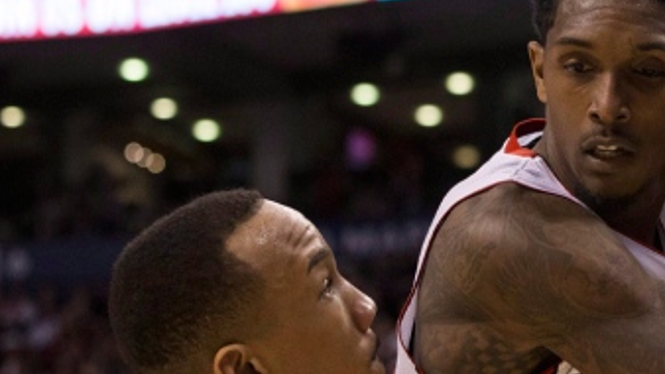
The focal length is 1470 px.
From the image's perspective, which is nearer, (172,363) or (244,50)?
(172,363)

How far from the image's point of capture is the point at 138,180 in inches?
944

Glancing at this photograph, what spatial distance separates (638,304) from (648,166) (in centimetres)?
29

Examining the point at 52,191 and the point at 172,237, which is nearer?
the point at 172,237

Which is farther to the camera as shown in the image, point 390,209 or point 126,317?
point 390,209

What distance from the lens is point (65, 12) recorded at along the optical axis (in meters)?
18.8

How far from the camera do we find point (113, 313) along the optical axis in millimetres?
2457

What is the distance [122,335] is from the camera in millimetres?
2446

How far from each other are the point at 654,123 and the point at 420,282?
0.54 m

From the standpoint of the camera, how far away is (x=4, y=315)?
762 inches

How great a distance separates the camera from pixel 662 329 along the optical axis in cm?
243

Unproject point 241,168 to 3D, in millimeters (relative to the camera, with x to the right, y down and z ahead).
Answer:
(-1409, -287, 22836)

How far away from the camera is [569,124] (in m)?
2.60

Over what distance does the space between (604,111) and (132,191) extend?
21435 millimetres

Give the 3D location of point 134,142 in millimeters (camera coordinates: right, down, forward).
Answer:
(-3215, -719, 24192)

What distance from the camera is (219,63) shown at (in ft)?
67.6

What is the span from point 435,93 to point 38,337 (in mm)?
6693

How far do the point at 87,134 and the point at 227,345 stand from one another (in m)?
20.8

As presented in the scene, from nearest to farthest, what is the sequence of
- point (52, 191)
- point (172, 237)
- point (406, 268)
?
point (172, 237) → point (406, 268) → point (52, 191)

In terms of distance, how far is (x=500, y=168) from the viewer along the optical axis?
8.87 feet

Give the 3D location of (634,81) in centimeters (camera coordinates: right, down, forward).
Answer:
(53, -18, 256)

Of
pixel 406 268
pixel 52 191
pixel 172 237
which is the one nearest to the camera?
pixel 172 237

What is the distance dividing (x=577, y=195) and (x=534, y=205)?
0.12 metres
